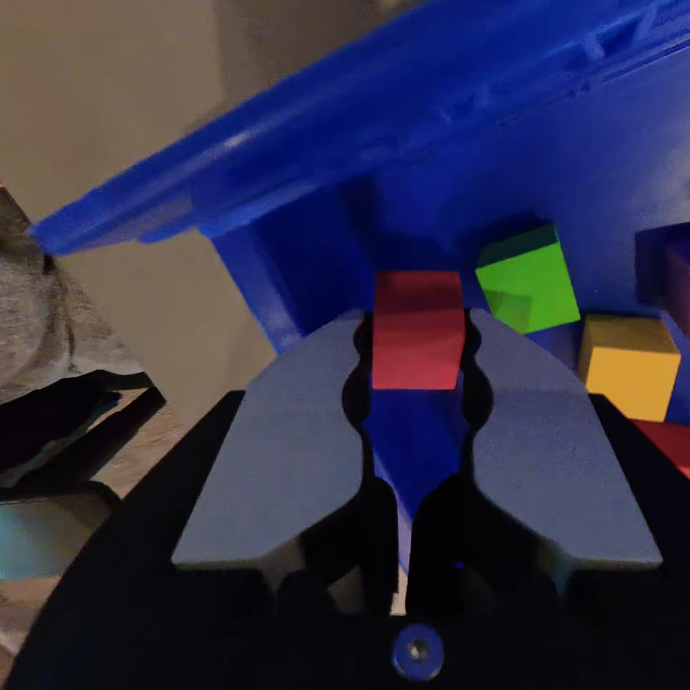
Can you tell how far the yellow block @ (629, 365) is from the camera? 12.3 centimeters, roughly.
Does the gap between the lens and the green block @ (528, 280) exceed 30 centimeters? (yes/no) no
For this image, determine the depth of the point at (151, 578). Depth: 6.6 centimeters.
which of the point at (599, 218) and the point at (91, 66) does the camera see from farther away The point at (91, 66) is farther.
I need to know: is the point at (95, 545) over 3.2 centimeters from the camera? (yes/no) yes
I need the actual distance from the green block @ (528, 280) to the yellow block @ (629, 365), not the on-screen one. About 4.1 centimeters.
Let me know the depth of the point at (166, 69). Depth: 16.5 centimeters.
